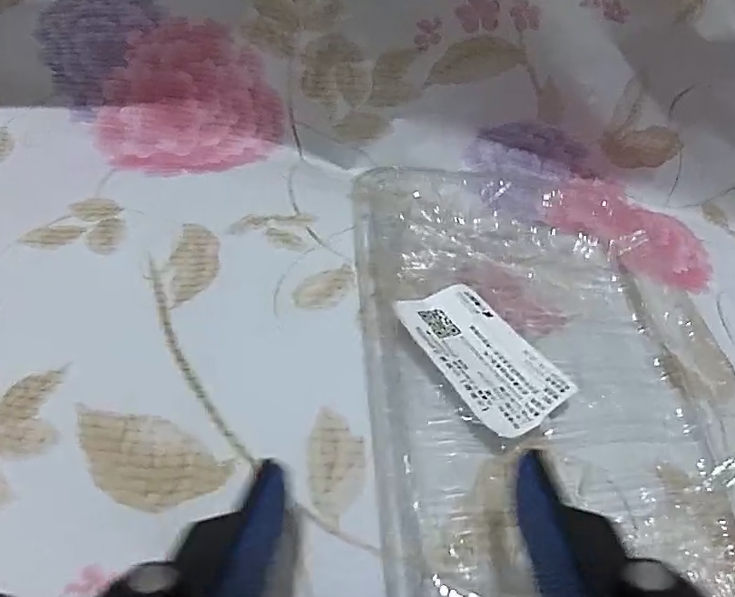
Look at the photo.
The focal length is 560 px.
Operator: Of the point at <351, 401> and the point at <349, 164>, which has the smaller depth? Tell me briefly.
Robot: The nearer one is the point at <351, 401>.
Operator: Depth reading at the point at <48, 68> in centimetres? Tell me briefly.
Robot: That's 26.1 cm.
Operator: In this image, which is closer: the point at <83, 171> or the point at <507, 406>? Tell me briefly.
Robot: The point at <507, 406> is closest.
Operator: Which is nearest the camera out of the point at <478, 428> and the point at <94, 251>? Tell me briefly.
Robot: The point at <478, 428> sits closer.
